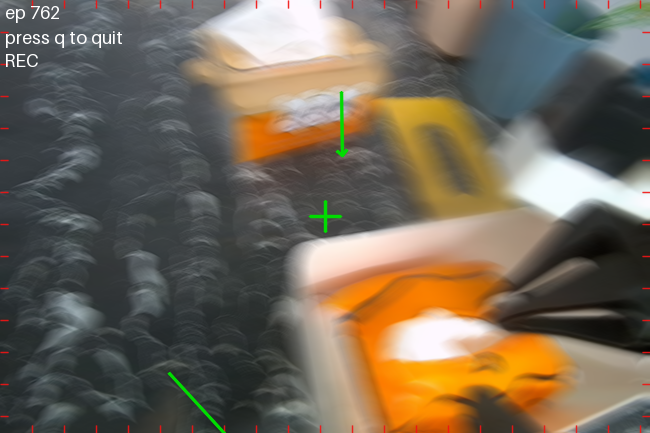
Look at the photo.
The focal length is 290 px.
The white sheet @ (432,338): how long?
Roughly 6.4 centimetres.
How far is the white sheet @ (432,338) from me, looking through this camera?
Roughly 16.5 centimetres.
